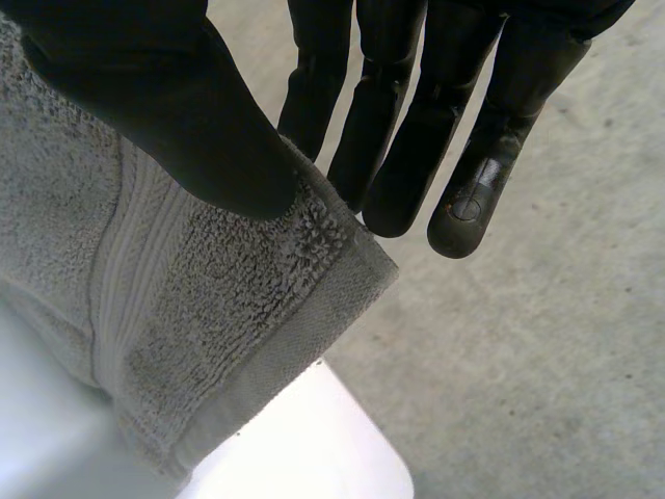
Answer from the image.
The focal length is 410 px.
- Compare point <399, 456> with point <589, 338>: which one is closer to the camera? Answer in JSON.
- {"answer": "point <589, 338>"}
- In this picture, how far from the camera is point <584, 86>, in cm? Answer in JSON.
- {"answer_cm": 59.2}
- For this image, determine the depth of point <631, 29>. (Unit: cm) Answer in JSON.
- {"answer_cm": 56.9}
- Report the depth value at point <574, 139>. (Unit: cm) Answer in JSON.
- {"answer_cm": 60.3}
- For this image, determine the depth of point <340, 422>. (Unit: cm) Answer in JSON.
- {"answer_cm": 66.7}
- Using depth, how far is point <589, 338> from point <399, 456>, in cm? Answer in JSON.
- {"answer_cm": 37.5}
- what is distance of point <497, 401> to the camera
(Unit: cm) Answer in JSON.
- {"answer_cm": 67.5}
